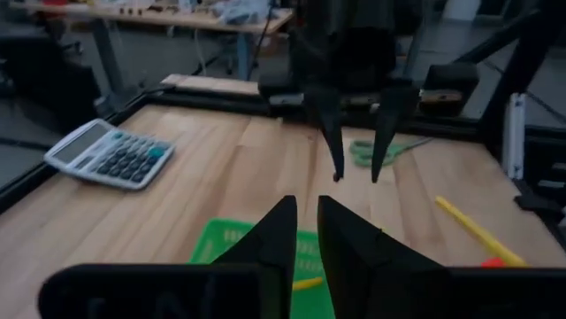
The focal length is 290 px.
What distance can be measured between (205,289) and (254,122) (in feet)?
1.85

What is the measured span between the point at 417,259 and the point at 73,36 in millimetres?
4514

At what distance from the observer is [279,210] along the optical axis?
91 millimetres

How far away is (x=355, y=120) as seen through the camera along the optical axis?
1.907ft

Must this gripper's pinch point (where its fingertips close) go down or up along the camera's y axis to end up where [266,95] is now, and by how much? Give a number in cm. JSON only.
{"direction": "up", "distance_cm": 8.2}

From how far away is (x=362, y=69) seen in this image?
0.24m

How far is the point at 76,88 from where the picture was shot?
1913 millimetres

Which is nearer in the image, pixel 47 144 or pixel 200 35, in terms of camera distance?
pixel 47 144

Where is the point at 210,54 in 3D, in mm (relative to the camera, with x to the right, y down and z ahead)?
(-870, -1249, 3321)

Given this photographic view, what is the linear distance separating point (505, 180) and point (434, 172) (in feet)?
0.38

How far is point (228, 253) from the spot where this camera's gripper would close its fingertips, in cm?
5.1

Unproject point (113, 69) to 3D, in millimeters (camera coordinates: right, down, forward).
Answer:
(-1476, -796, 2448)

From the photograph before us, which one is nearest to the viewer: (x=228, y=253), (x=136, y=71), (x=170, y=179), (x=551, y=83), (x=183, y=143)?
(x=228, y=253)

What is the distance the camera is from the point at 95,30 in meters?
2.26

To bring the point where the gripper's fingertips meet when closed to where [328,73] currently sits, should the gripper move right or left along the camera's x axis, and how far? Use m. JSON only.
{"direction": "right", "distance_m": 0.028}

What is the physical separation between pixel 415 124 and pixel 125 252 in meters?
0.54

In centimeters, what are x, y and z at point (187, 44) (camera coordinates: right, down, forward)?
(-126.7, -153.1, 372.7)

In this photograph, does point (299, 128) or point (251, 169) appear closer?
point (251, 169)

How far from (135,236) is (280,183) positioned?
205 millimetres

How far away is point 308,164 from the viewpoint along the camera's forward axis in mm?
481

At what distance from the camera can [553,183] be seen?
56.5cm

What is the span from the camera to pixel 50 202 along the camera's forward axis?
1.262 feet

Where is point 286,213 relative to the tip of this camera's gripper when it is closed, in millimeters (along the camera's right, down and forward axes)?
(-10, -3, -22)

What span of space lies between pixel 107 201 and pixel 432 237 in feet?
1.43

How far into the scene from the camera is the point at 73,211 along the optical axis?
37.3 cm

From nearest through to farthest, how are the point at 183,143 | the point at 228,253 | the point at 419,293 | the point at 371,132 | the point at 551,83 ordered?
the point at 419,293 < the point at 228,253 < the point at 183,143 < the point at 371,132 < the point at 551,83

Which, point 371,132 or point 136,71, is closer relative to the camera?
point 371,132
